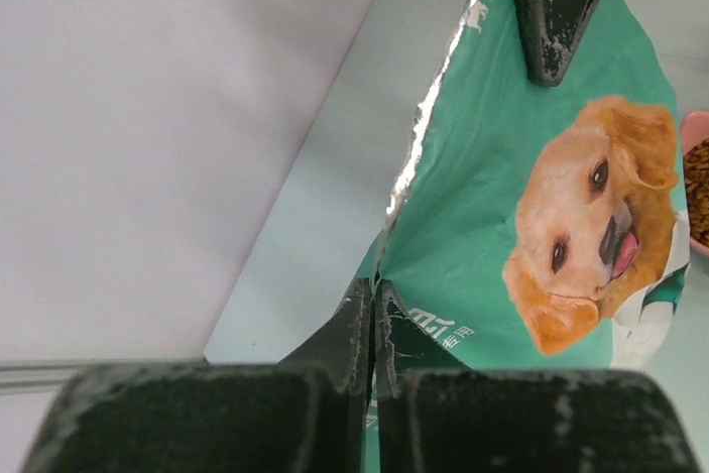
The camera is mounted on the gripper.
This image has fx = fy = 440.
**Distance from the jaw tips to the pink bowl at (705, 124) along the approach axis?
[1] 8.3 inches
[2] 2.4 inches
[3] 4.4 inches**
[1] 8.3 inches

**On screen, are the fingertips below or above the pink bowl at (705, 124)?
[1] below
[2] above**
[1] below

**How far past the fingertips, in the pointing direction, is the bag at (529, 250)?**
0.8 inches

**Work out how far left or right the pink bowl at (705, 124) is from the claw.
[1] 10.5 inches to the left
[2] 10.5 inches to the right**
[2] 10.5 inches to the right

